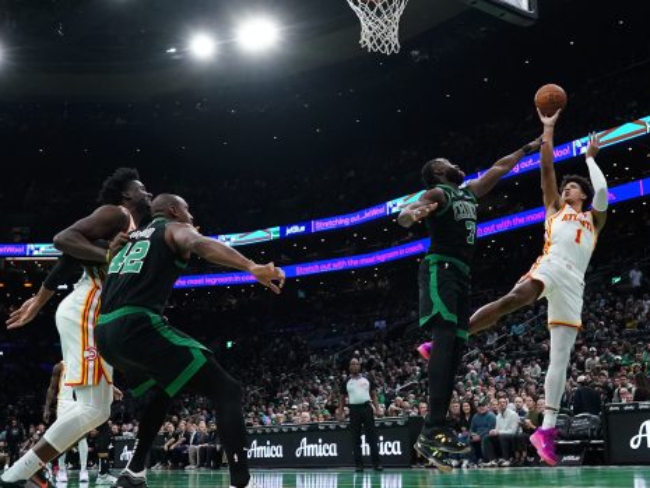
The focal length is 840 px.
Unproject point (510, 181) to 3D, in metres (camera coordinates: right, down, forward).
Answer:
(7.44, -2.52, 33.35)

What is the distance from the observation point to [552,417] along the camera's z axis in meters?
6.30

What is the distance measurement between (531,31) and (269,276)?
1150 inches

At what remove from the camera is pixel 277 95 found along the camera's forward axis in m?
38.7

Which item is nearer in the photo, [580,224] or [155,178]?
[580,224]

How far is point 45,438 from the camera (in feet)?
18.3

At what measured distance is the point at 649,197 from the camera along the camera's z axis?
29.9m

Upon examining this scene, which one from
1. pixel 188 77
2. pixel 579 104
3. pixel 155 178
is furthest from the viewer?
pixel 155 178

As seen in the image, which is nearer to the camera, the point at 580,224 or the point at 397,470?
the point at 580,224

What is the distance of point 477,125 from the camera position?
3917 centimetres

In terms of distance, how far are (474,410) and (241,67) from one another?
24145 mm

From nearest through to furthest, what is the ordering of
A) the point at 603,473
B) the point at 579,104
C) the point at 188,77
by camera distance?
1. the point at 603,473
2. the point at 579,104
3. the point at 188,77

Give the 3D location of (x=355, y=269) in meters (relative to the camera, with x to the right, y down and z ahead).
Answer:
(1.49, 1.22, 40.45)

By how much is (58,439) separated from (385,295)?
35.3m

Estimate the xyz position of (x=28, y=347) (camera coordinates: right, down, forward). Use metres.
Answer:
(-15.24, 5.32, 43.25)

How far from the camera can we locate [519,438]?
14.8m

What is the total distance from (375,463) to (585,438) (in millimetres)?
3431

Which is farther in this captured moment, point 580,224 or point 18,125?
point 18,125

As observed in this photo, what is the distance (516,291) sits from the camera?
20.8 ft

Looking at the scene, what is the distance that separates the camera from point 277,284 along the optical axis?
485 centimetres

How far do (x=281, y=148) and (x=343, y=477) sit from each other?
3356 cm

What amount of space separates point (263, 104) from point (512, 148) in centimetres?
1218

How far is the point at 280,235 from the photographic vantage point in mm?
41103
